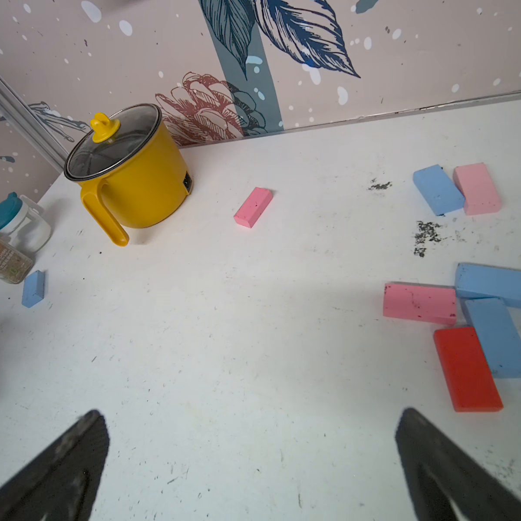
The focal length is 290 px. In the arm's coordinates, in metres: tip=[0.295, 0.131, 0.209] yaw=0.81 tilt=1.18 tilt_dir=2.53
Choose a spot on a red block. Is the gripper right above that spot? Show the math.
Red block: pixel (466, 367)
Going straight down, the gripper lands at: (333, 481)
Offset right in the picture ~ 0.120 m
Offset up in the picture ~ 0.068 m
Picture right, in the arm's axes = (cos(yaw), sin(yaw)) = (cos(0.81), sin(0.81)) = (0.689, 0.724)
Picture up, in the arm's axes = (-sin(yaw), cos(yaw)) = (-0.724, 0.689)
Move = offset right * picture right + offset up * picture up = 0.120 * (0.689, 0.724) + 0.068 * (-0.724, 0.689) = (0.033, 0.134) m
New position = tip + move = (0.295, 0.131) + (0.033, 0.134) = (0.328, 0.265) m
Length of the move = sqrt(0.033**2 + 0.134**2) = 0.138 m
Lined up (within 0.02 m)? 0.138 >= 0.02, so no
